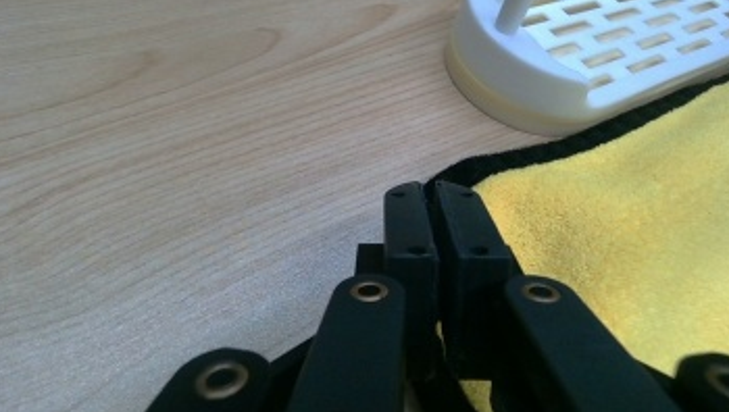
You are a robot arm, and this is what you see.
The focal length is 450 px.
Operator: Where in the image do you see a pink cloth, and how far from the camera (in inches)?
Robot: can't see any pink cloth
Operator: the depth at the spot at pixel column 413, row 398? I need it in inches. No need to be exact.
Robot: 3
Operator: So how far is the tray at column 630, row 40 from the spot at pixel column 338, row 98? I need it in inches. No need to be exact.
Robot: 5
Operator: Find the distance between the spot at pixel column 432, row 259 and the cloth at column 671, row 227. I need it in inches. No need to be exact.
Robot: 3
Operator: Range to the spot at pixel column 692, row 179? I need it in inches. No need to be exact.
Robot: 5
